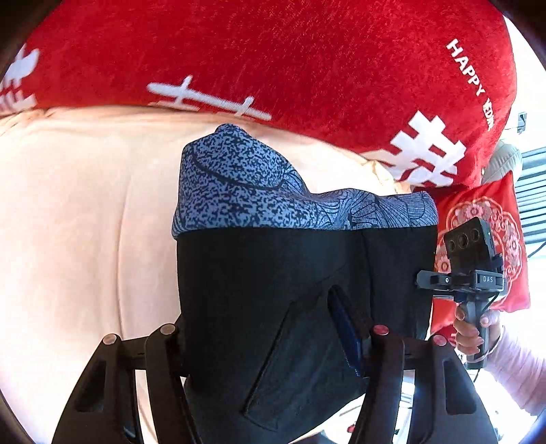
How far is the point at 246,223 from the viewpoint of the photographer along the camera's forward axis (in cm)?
9.0

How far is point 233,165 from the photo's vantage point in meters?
0.092

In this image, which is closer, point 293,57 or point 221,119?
point 293,57

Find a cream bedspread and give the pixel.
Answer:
(74, 211)

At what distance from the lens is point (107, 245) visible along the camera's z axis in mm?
174

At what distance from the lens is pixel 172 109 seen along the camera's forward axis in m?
0.211

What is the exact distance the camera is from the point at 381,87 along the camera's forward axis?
0.660 feet

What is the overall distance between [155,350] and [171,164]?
8.48 inches

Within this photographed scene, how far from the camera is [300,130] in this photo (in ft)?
0.874

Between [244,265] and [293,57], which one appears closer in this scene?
[244,265]

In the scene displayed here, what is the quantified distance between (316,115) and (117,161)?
25.3cm

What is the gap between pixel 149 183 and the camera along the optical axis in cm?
20.6

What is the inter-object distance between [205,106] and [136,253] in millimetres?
178

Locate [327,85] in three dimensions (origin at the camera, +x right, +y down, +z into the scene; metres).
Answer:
(0.064, -0.170, 0.194)

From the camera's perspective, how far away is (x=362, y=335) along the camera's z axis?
0.246ft

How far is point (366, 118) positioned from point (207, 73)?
0.726 ft

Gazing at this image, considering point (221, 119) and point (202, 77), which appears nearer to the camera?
point (202, 77)

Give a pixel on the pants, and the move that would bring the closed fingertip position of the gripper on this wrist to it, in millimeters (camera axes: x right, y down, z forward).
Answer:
[273,290], offset (1, -8, -35)

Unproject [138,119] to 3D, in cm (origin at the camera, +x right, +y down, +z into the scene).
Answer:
(-16.7, -14.0, 19.4)
